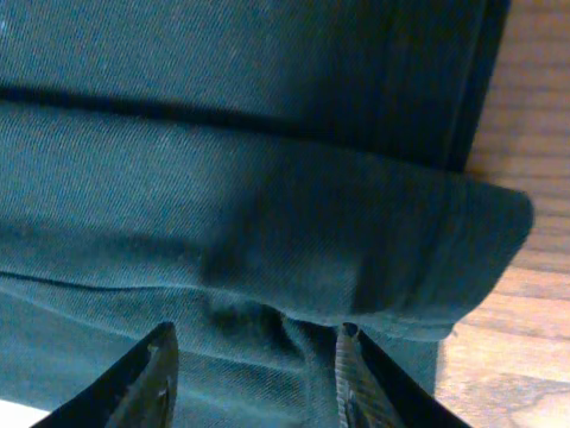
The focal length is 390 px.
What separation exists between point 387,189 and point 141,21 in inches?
2.99

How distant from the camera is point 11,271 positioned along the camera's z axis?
12.2 cm

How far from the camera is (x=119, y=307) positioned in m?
0.12

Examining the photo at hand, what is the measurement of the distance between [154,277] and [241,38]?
7.2 centimetres

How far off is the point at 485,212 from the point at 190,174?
0.252 ft

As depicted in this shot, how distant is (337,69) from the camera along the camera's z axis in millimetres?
98

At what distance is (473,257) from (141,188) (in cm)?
9.2

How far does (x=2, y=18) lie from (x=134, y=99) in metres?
0.04

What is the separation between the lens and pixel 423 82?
0.10m

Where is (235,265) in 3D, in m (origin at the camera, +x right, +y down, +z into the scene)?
(-0.014, 0.014, 0.107)

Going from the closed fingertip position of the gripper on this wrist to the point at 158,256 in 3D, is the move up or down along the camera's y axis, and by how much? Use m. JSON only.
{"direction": "up", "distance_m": 0.022}

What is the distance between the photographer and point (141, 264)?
0.11 m

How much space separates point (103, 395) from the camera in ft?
0.19

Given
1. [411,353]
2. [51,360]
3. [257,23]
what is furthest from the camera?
[51,360]

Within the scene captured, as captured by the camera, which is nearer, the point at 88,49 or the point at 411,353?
the point at 88,49

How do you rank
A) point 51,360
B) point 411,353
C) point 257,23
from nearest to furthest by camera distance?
point 257,23
point 411,353
point 51,360

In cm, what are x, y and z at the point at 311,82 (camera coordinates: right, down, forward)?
(0.7, -3.4, 10.0)

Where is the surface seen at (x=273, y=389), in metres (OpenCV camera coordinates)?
(-0.004, 0.062, 0.136)

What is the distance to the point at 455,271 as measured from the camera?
104 mm

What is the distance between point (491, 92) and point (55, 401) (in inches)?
7.70

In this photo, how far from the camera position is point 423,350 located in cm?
12.7

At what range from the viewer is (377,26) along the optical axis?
3.67 inches

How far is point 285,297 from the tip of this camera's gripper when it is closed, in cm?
1.8

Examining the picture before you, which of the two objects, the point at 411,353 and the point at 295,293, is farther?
the point at 411,353

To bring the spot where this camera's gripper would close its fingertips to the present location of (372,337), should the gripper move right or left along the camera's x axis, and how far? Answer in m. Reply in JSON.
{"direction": "right", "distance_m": 0.034}

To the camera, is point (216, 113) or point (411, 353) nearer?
point (216, 113)

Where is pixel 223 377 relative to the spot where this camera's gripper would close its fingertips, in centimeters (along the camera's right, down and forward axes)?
(-1.5, 2.5, 4.3)
